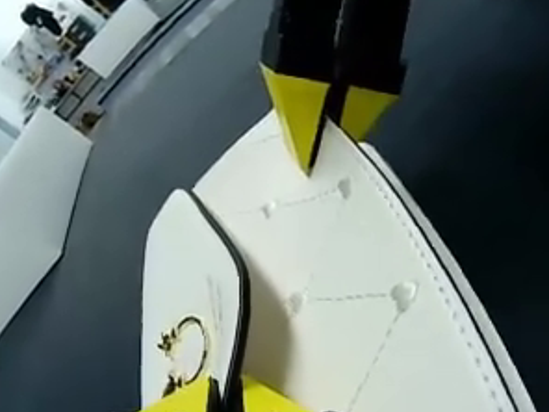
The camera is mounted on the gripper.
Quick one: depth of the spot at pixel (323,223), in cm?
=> That's 13.0 cm.
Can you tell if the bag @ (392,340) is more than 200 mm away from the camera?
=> no
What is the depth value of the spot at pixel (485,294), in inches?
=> Close to 5.1 in.
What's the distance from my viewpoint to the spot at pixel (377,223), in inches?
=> About 4.4 in from the camera.
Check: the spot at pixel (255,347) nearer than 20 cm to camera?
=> yes
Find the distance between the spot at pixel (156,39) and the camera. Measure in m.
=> Roughly 1.114 m from the viewpoint.
